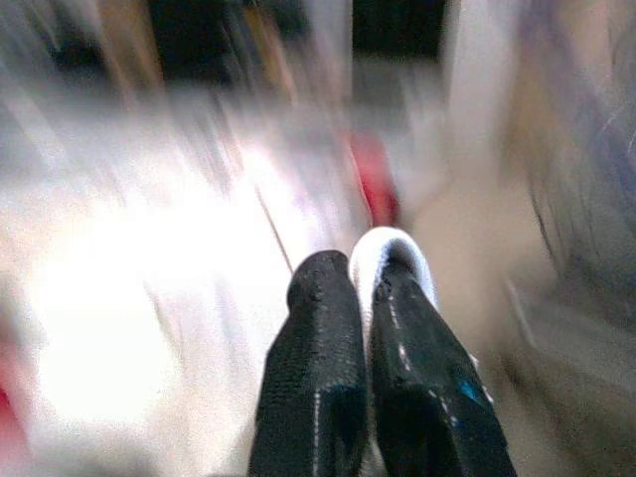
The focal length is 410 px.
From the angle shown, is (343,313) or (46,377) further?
(46,377)

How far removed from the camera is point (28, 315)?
344 millimetres

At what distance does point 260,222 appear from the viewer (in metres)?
0.47

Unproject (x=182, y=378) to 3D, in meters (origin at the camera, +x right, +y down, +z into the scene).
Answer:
(-0.107, 0.103, 0.314)

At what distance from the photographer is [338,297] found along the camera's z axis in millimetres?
74

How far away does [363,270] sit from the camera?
0.262ft

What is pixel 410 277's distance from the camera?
0.259 feet

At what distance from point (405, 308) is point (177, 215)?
17.73 inches

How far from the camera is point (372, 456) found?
66 millimetres

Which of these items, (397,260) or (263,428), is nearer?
(263,428)

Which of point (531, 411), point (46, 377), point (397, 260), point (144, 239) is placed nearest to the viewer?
point (397, 260)

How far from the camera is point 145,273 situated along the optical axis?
1.278ft

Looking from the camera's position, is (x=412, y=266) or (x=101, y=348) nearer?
(x=412, y=266)

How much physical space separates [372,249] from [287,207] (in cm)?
39.7

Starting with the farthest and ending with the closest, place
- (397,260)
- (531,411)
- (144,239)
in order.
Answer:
(531,411) → (144,239) → (397,260)

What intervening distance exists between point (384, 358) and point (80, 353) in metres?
0.33

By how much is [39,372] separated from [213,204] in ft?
0.80

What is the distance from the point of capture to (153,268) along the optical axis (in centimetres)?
39.8

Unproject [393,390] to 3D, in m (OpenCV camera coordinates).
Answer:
(0.011, 0.022, 0.060)

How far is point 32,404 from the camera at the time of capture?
295 mm

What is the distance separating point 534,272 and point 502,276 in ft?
0.25

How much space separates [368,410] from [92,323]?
13.23 inches

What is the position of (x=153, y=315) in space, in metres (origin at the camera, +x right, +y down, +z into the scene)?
(-0.142, 0.060, 0.344)
